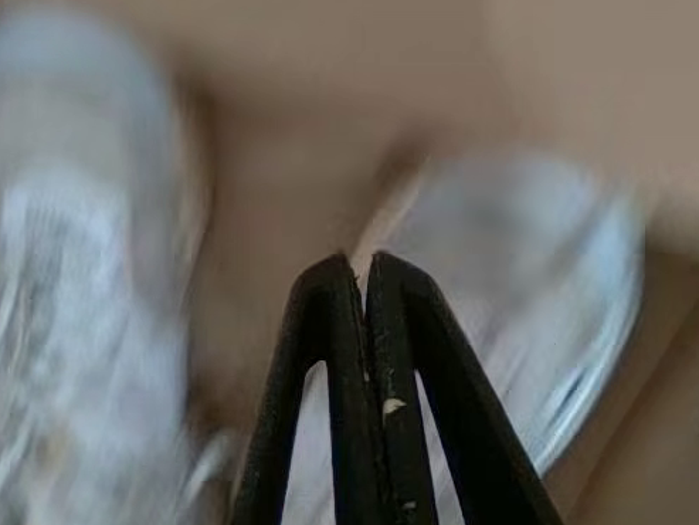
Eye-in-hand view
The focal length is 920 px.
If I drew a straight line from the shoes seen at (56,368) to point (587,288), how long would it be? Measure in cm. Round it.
21 centimetres
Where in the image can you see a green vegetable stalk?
I can't see the green vegetable stalk here.
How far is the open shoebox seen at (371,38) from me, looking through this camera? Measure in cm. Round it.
This image doesn't seem to have an open shoebox in it.
